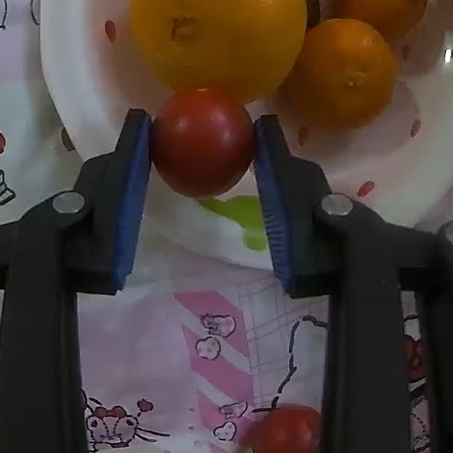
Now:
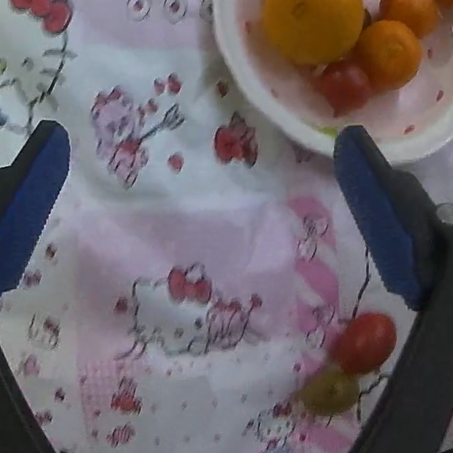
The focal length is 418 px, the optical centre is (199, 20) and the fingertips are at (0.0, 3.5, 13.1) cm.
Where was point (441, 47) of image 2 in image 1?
[423, 44]
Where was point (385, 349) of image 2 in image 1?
[309, 448]
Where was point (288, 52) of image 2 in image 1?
[174, 82]
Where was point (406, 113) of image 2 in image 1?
[364, 159]
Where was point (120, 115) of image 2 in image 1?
out of view
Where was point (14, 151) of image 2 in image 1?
out of view
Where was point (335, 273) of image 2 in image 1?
[248, 373]
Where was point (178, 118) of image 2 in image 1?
[7, 190]
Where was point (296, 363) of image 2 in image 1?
out of view
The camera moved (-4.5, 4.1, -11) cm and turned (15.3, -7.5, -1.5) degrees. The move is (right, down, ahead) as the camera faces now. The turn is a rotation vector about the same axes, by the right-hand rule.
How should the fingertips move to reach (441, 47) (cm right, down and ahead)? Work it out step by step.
Match in image 1: (423, 44)
Lens distortion: large, but it has little effect on this depth
Corrected for the turn = (423, 44) rotated by (-15.3, 7.5, 1.5) degrees = (513, 176)
Parallax in y = 176 − 47 = 129 px
Pixels from centre = 176 − 20 = 156 px
Depth = (focal length × move down − pixels from centre × move ahead) / parallax = (418 × 4.1 − 156 × (-11)) / 129 = (1713.8 − (-1716)) / 129 = 3429.8 / 129 = 26.6 cm
Right of the camera ≈ 17.5 cm
Down from the camera ≈ 2.0 cm
Offset = (right, down, depth) − fingertips = (17.5, 2.0, 26.6) − (0.0, 3.5, 13.1) = (17.5, -1.5, 13.5) cm
Is that point where the fingertips would close? no
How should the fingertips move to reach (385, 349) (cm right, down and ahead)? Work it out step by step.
Match in image 1: (309, 448)
Lens distortion: too large to triangulate
Estimated depth ≈ 15.4 cm
Right of the camera ≈ 9.9 cm
Down from the camera ≈ 17.6 cm
Offset = (right, down, depth) − fingertips = (9.9, 17.6, 15.4) − (0.0, 3.5, 13.1) = (9.9, 14.1, 2.3) cm
Is that point where the fingertips would close? no
